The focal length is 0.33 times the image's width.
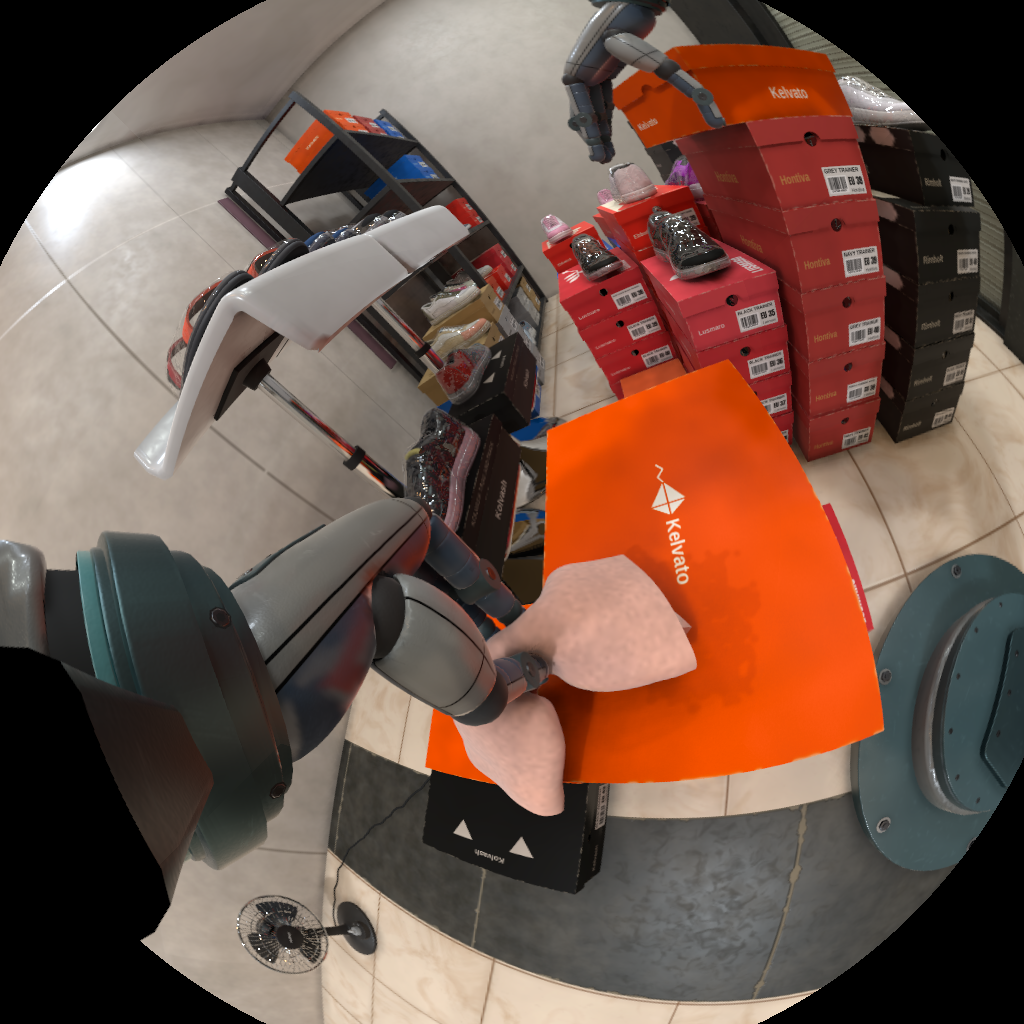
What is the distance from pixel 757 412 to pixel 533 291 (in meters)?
2.190

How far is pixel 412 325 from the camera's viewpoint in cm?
177.3

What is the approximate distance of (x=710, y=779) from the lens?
0.373 m

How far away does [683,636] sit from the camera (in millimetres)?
134

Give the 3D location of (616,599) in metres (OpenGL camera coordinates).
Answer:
(0.048, -0.040, -0.149)

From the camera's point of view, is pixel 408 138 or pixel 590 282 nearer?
pixel 590 282

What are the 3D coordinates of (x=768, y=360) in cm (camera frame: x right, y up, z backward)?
(47.1, 27.8, -46.2)

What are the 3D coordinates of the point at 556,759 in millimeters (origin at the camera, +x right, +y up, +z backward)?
(20, -114, -128)

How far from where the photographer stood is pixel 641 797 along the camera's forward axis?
0.417 m

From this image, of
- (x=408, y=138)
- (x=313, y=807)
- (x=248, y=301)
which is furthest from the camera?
(x=408, y=138)

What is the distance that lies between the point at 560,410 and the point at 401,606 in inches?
47.35

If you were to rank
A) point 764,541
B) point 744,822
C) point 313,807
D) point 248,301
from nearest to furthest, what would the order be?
point 764,541
point 248,301
point 744,822
point 313,807

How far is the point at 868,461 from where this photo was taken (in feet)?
1.461

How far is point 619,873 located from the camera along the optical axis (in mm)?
334

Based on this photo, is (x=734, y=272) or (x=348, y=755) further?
(x=348, y=755)

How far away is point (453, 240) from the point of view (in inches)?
22.81

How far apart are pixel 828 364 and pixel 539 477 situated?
810 mm

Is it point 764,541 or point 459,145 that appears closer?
point 764,541

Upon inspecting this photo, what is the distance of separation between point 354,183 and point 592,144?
6.994 ft

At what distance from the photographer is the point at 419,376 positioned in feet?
5.460

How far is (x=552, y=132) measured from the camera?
1.109 metres

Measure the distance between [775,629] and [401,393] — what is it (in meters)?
1.732

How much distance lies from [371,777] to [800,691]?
109.2 cm
